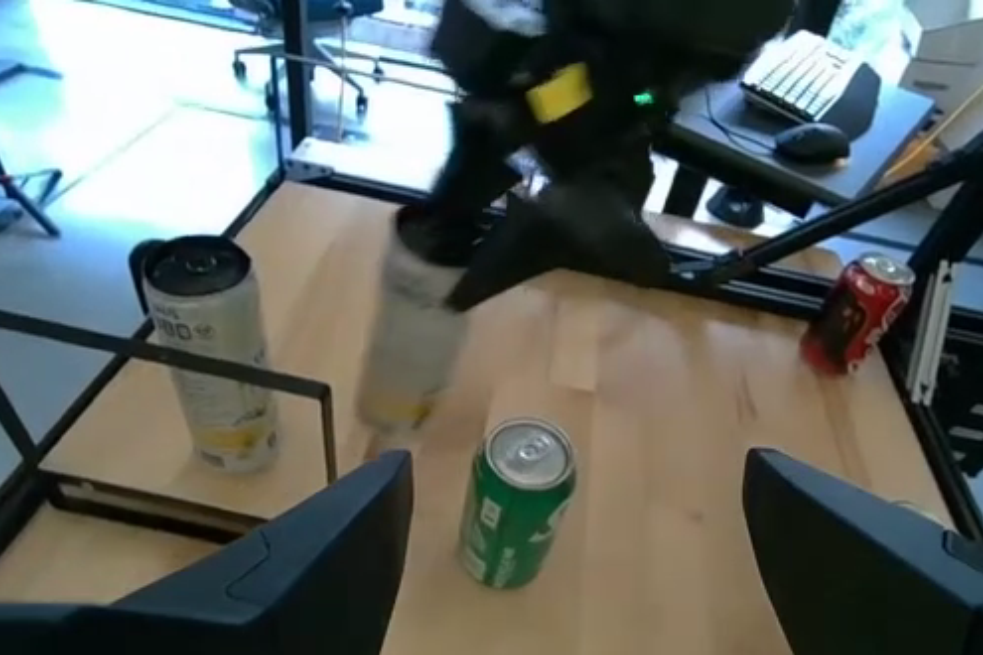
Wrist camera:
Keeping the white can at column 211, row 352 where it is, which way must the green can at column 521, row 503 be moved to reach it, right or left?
left
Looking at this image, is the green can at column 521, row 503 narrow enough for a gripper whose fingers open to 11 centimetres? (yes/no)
yes
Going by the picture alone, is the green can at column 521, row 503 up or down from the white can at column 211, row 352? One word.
down
